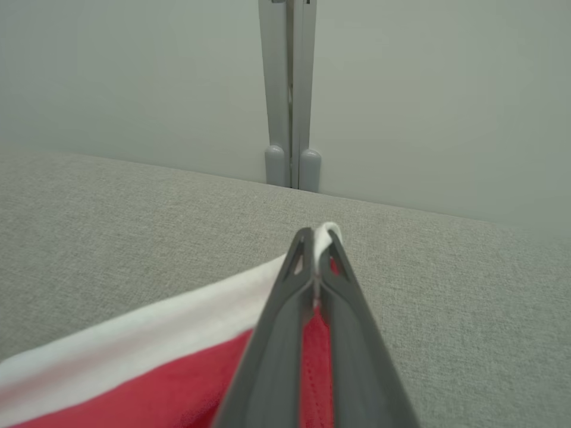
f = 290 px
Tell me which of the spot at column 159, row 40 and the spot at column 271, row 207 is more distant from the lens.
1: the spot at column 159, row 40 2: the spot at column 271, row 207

1

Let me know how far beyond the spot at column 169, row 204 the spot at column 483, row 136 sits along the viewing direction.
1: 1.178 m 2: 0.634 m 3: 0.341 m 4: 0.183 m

4

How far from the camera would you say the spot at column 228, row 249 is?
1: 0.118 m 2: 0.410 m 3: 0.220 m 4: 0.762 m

3

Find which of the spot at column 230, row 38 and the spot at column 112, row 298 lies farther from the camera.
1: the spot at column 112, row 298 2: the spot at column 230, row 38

2

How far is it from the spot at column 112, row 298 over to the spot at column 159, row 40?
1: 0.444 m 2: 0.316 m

1

